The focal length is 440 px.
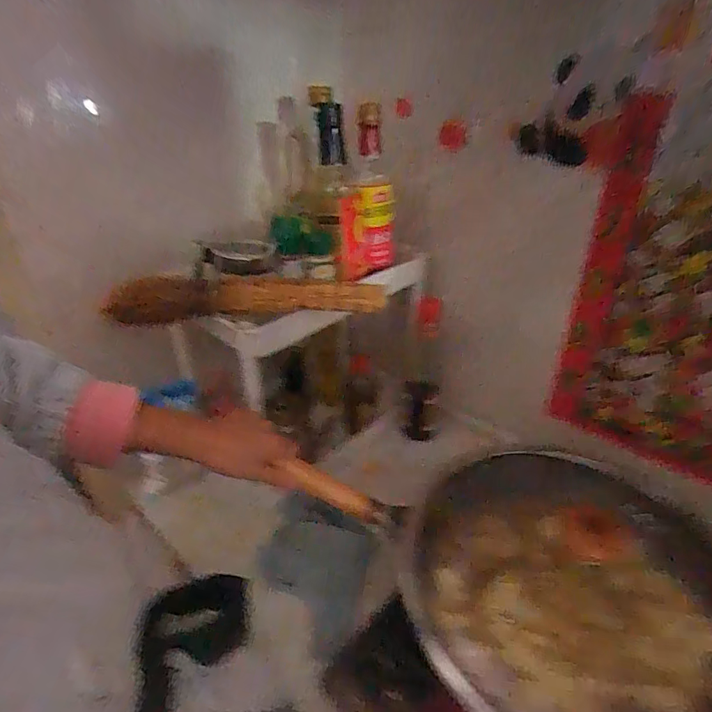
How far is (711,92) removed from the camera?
411mm

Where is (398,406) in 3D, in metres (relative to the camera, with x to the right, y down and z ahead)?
(0.072, 0.086, 0.748)

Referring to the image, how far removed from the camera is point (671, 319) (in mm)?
522

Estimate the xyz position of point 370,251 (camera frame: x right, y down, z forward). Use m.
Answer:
(0.021, -0.150, 0.630)

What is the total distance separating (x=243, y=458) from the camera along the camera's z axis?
0.442m

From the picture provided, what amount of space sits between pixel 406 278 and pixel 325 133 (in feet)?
0.724

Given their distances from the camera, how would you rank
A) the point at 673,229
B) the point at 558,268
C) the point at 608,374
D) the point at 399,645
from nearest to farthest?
the point at 399,645 < the point at 673,229 < the point at 608,374 < the point at 558,268

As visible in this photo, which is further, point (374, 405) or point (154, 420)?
point (374, 405)

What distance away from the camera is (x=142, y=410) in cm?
42.1

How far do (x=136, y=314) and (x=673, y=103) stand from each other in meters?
0.600

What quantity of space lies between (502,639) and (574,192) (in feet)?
1.707

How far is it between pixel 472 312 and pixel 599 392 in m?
0.252

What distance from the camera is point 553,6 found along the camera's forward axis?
29.4 cm

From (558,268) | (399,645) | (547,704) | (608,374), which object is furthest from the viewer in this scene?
(558,268)

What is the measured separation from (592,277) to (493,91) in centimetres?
26.3

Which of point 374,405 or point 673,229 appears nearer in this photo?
point 673,229

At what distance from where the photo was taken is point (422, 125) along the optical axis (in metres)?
0.491

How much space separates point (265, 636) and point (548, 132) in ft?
2.140

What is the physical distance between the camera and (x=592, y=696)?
1.216 feet

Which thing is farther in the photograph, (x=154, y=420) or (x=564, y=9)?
(x=154, y=420)

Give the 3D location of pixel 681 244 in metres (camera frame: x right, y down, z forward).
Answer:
(0.362, -0.124, 0.489)

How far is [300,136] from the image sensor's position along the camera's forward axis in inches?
23.75

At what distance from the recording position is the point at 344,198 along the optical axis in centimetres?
59.2
